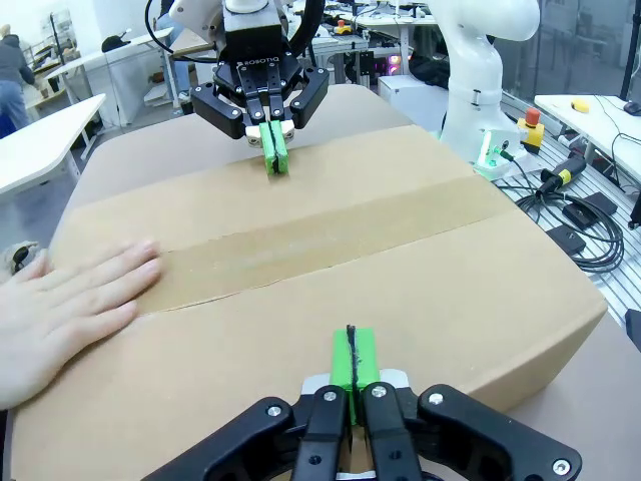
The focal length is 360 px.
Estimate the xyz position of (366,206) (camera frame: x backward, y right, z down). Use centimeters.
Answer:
(-24.7, 3.3, -2.6)

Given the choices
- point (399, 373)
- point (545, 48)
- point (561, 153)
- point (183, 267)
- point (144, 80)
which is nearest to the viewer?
point (399, 373)

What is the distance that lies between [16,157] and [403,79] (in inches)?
76.81

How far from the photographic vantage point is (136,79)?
3466 mm

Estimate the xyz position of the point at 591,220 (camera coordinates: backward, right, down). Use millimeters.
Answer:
(-559, 527, -45)

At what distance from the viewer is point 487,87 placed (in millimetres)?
603

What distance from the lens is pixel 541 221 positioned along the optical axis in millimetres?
584

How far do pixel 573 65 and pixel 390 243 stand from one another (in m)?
3.339

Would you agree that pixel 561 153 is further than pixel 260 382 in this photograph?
Yes

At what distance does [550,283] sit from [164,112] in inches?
155.87

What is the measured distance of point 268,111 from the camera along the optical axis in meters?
0.291

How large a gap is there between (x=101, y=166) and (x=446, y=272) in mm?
629

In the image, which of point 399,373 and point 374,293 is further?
point 374,293

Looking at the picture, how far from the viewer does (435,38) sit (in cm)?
217.9

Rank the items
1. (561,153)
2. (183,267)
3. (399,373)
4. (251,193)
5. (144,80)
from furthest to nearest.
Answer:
(144,80), (561,153), (251,193), (183,267), (399,373)

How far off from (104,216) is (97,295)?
10.8cm

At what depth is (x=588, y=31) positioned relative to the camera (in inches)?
77.44

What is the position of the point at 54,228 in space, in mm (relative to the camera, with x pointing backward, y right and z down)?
(-2057, -1837, -106)

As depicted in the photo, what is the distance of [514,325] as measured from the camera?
0.168 meters

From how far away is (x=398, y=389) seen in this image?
10.6 centimetres

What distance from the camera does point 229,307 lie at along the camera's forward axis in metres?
0.193

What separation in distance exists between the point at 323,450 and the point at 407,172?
231 mm
